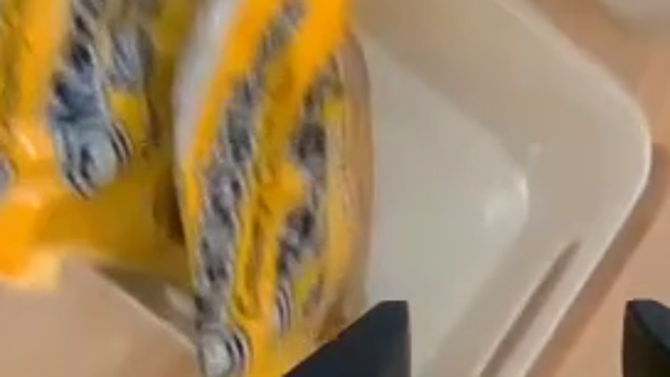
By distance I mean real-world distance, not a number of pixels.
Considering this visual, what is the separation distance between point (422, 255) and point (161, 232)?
117 millimetres

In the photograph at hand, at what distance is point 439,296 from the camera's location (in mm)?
299

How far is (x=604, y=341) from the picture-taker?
30.5 cm

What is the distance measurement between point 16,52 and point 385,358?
0.137 m

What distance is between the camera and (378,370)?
0.270 feet

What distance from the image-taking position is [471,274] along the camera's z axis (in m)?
0.303

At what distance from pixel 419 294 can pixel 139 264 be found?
0.121 m

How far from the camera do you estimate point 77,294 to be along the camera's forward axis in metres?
0.286

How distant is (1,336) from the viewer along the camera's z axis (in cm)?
28.1

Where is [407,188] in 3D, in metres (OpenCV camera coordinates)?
(0.029, 0.000, 0.305)

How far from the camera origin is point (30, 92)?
189 mm

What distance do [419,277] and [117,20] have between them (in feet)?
0.485

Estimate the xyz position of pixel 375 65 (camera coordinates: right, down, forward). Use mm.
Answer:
(17, -48, 312)

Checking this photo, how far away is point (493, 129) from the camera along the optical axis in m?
0.305

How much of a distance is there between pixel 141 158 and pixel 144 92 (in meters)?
0.017

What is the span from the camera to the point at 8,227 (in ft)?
0.601

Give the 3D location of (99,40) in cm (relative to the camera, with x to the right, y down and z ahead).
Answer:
(-5.5, -3.5, 20.0)

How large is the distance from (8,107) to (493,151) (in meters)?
0.183
